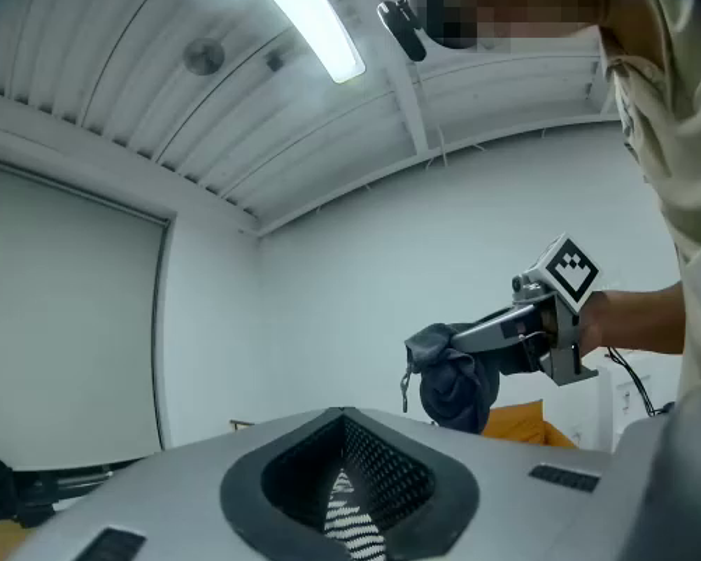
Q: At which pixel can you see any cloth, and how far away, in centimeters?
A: x=456, y=381, 22 centimeters
